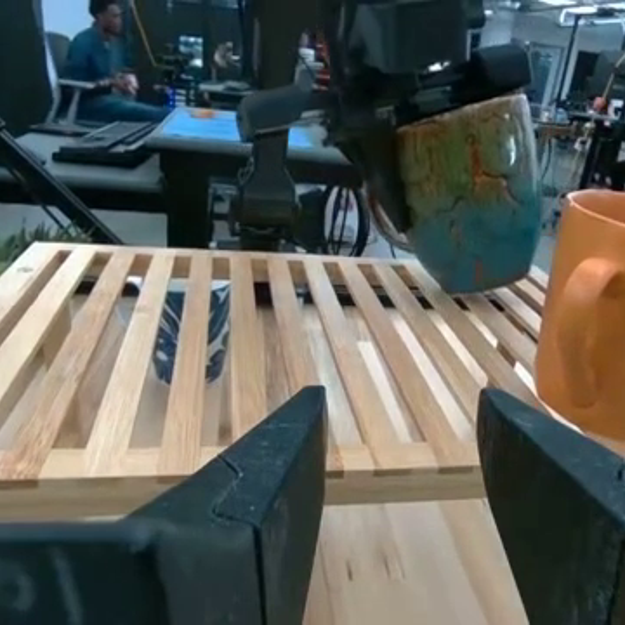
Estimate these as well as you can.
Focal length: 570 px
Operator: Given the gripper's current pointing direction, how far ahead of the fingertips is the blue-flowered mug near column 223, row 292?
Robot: about 27.2 centimeters
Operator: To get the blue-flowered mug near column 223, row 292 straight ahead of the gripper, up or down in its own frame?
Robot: down
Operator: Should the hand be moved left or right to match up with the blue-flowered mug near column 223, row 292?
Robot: left
